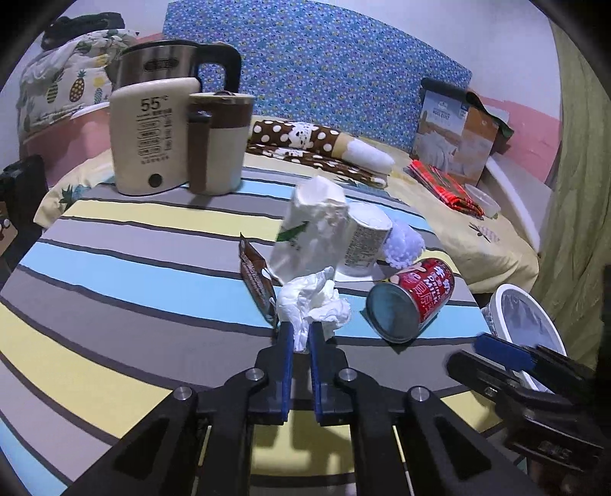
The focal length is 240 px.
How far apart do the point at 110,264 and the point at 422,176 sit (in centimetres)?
103.8

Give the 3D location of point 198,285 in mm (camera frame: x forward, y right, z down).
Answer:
(179, -86, 15)

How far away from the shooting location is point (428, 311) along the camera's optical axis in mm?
156

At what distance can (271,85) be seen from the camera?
3.300 ft

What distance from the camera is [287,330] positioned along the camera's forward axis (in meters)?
0.111

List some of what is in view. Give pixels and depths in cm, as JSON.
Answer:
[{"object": "crumpled white tissue", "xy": [313, 301], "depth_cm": 14.0}, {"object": "brown wrapper", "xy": [258, 278], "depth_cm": 17.4}, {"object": "cream warmer", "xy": [147, 137], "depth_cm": 21.2}]

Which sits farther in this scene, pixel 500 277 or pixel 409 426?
pixel 500 277

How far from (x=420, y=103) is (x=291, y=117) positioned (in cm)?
82.6

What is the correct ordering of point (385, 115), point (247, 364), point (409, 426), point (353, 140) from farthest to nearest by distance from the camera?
point (385, 115)
point (353, 140)
point (247, 364)
point (409, 426)

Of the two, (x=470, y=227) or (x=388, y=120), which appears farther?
(x=388, y=120)

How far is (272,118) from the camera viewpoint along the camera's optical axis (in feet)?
3.583

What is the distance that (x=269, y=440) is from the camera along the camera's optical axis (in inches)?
4.26

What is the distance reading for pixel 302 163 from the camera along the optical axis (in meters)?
0.662

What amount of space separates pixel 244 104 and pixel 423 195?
2.340ft

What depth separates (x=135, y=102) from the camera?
172 mm

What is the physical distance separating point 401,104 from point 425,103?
0.155 m

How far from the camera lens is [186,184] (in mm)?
297

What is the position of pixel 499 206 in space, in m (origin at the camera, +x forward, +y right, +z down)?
(0.896, 1.041, -0.322)
